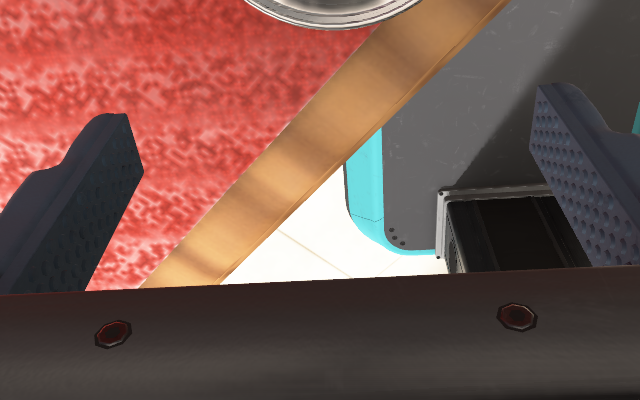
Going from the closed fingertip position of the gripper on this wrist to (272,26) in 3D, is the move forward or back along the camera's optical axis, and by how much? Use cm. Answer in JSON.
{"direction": "forward", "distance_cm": 7.6}

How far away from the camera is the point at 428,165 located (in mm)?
832

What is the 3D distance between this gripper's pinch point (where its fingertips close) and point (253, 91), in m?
0.10

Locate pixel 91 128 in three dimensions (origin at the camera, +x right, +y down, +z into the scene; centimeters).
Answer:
(-6.0, -1.9, 15.2)

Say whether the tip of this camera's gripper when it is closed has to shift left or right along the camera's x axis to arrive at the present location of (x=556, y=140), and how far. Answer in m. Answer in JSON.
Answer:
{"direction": "right", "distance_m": 0.054}

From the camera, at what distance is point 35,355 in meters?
0.07

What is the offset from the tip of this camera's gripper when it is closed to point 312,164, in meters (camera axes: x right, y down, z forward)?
(-0.006, 0.002, 0.121)

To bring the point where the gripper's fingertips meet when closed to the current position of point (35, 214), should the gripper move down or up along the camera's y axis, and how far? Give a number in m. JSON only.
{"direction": "down", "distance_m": 0.023}

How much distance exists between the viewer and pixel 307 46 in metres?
0.24

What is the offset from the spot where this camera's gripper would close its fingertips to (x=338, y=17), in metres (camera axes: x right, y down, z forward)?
(0.001, -0.021, -0.033)

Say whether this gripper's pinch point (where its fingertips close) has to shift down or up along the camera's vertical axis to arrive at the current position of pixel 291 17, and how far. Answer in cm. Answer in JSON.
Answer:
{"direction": "up", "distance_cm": 2.0}

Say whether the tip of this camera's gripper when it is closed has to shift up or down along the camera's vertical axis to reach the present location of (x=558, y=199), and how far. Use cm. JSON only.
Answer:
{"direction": "down", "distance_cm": 1.9}

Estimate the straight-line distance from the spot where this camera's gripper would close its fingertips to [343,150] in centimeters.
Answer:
11.8

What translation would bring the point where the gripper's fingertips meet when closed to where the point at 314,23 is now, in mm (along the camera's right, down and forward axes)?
(-4, -19, -36)

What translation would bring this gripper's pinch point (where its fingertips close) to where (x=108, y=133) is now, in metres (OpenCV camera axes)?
(-0.058, 0.002, -0.012)

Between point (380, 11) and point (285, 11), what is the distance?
2.1cm

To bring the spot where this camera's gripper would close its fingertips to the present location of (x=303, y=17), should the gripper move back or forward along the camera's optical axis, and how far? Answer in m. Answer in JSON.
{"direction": "back", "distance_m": 0.035}

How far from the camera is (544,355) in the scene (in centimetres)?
6.5
